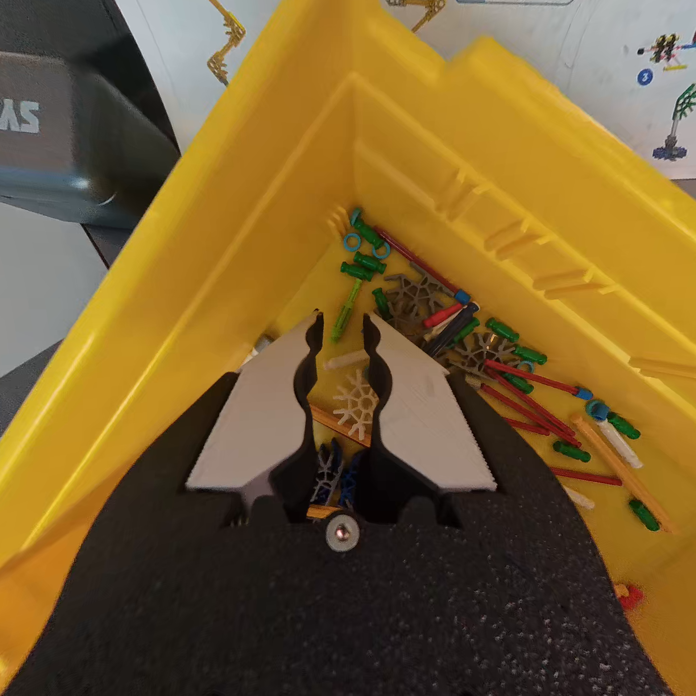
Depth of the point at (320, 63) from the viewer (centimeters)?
6.8 cm
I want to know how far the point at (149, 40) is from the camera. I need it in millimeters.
114 mm
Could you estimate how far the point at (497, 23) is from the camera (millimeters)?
126 mm
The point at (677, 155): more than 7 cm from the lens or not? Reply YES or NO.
YES
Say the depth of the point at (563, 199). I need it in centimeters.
7.1 cm
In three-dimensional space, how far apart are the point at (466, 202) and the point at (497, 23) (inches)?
4.0 in
